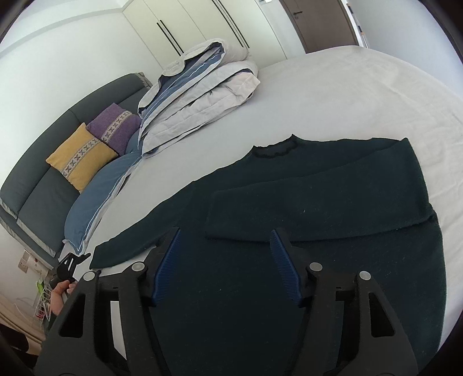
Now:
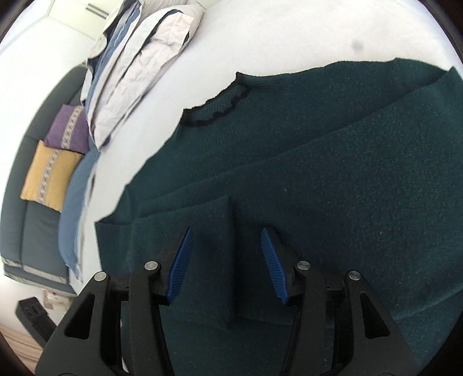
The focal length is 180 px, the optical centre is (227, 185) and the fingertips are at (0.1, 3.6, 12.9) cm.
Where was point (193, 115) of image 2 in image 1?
[260, 151]
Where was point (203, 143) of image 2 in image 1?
[266, 166]
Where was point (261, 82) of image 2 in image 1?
[304, 145]
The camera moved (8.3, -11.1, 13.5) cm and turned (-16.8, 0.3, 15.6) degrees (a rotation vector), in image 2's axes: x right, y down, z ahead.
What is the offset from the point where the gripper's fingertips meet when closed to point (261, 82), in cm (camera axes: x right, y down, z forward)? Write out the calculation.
Match in image 1: (304, 145)
Lens distortion: too large to triangulate
Depth ≈ 15.9 cm
Right of the camera ≈ 3.5 cm
Down from the camera ≈ -10.5 cm
Offset = (right, down, depth) − fingertips = (3.5, -10.5, 15.9) − (0.1, 3.6, 12.9) = (3.4, -14.1, 3.0) cm
Between the fingers? no
